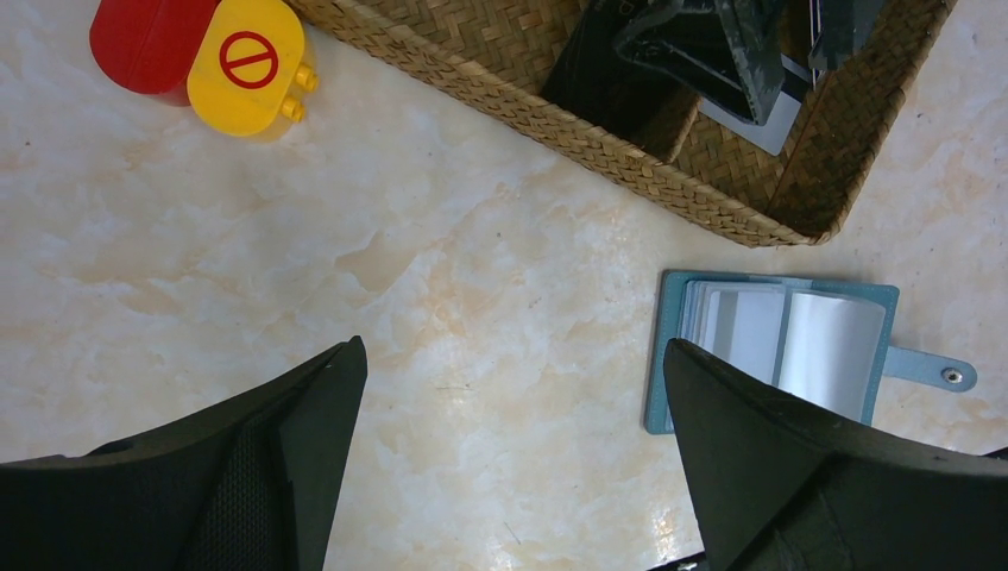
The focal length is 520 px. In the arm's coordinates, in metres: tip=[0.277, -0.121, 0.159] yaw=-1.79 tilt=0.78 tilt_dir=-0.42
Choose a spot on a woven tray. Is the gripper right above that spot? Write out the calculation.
Woven tray: pixel (477, 46)
Going straight down, the gripper lands at: (462, 291)
Error right in the image ≈ 0.008 m
Error up in the image ≈ 0.131 m
Image right, in the arm's axes = (cos(yaw), sin(yaw)) = (cos(-1.79), sin(-1.79)) = (-0.217, -0.976)
Image up, in the arm's axes = (-sin(yaw), cos(yaw)) = (0.976, -0.217)
Move = error right · image right + error up · image up = 0.008 · (-0.217, -0.976) + 0.131 · (0.976, -0.217) = (0.126, -0.036) m
Target = tip + move = (0.277, -0.121) + (0.126, -0.036) = (0.403, -0.157) m
Length of the move = √(0.126² + (-0.036)²) = 0.131 m
Lined up (within 0.02 m)? 0.131 ≥ 0.02, so no
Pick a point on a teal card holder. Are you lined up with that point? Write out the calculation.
Teal card holder: pixel (939, 371)
Going straight down, the gripper lands at: (462, 291)
Error right in the image ≈ 0.310 m
Error up in the image ≈ -0.055 m
Image right, in the arm's axes = (cos(yaw), sin(yaw)) = (cos(-1.79), sin(-1.79)) = (-0.217, -0.976)
Image up, in the arm's axes = (-sin(yaw), cos(yaw)) = (0.976, -0.217)
Move = error right · image right + error up · image up = 0.310 · (-0.217, -0.976) + (-0.055) · (0.976, -0.217) = (-0.121, -0.291) m
Target = tip + move = (0.277, -0.121) + (-0.121, -0.291) = (0.156, -0.412) m
Length of the move = √((-0.121)² + (-0.291)²) = 0.315 m
Lined up (within 0.02 m)? 0.315 ≥ 0.02, so no
